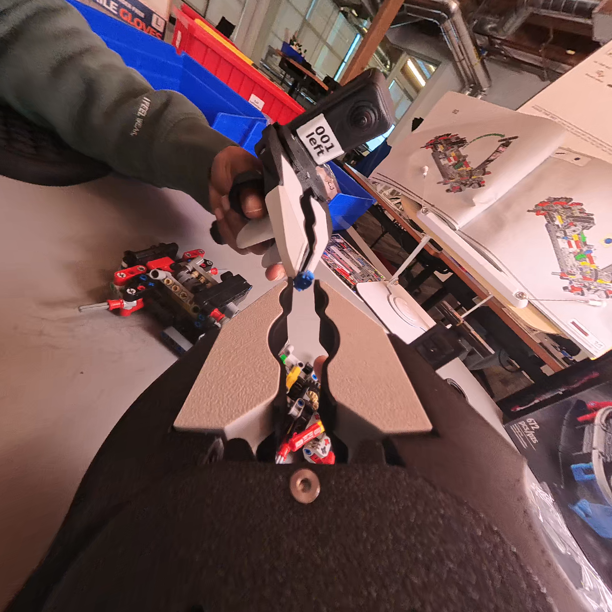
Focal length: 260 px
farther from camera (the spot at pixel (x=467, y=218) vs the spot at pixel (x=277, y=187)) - The spot at pixel (x=467, y=218)
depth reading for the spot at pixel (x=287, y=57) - 291.7 cm
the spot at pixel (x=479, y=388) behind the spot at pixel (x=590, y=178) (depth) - 13.3 cm
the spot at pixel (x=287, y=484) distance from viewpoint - 5.0 cm
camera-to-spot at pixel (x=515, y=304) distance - 36.5 cm
